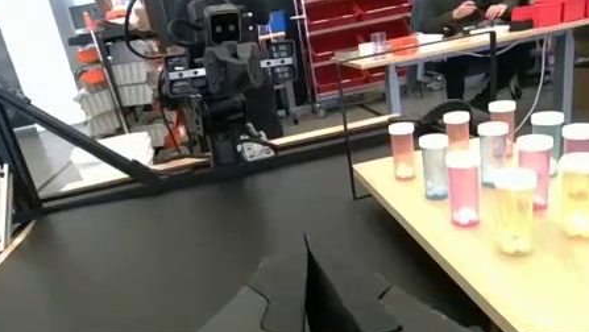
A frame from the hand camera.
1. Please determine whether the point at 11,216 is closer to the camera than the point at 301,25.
yes
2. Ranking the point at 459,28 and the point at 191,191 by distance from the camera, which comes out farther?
the point at 459,28
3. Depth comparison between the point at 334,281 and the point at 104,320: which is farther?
the point at 104,320
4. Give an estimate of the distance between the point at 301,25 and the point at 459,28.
183.7 cm
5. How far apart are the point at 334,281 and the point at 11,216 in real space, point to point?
73.1 cm
